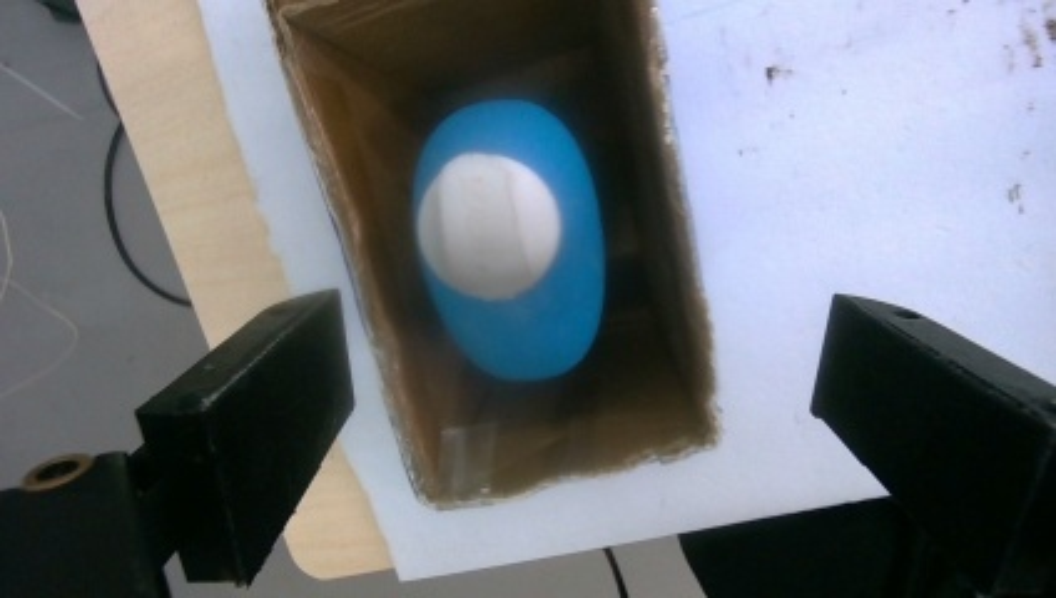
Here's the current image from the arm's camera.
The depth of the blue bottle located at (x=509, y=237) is 5 inches.
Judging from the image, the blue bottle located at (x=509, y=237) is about 3 inches long.
